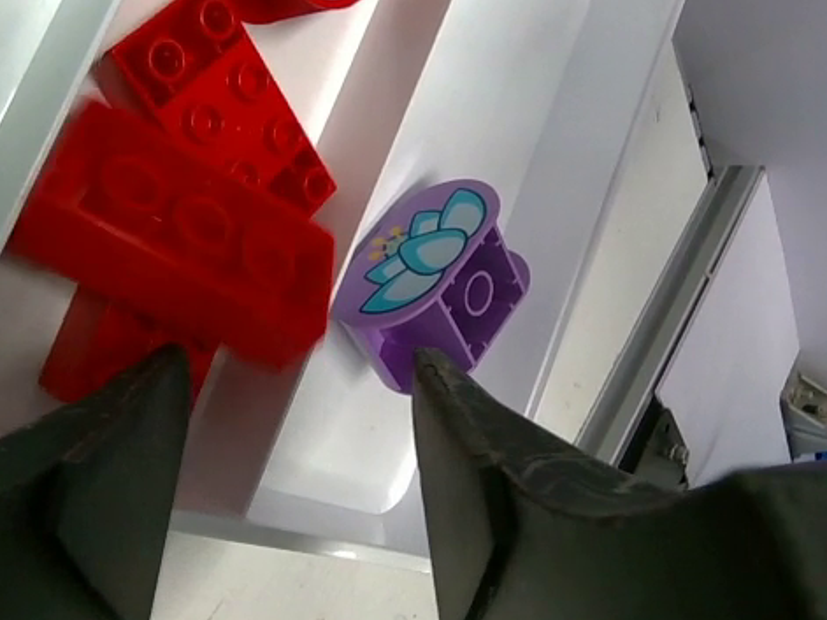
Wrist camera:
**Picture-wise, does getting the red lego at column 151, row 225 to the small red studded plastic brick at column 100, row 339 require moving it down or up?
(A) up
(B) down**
(B)

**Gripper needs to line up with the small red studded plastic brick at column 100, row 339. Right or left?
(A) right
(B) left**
(B)

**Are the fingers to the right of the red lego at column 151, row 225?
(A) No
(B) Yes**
(B)

